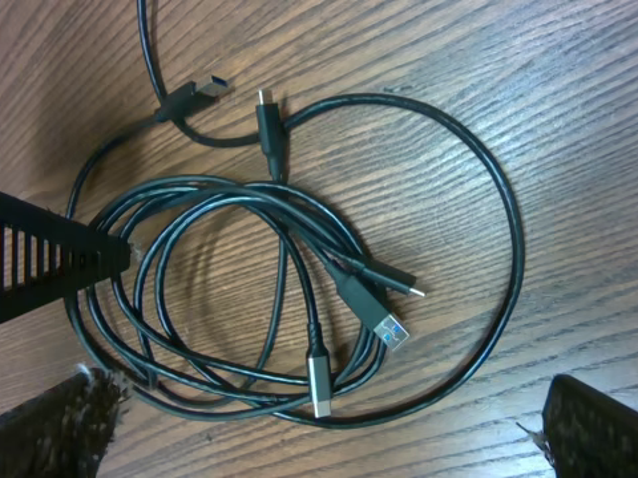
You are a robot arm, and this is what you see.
**Would you say the point at 573,125 or the point at 45,141 is farther from the camera?**
the point at 45,141

**How far is the point at 45,141 to the point at 573,125 (cm)?**
32.4 cm

**What's the depth of the point at 72,110 in this frame (cm)?**
29.2 cm

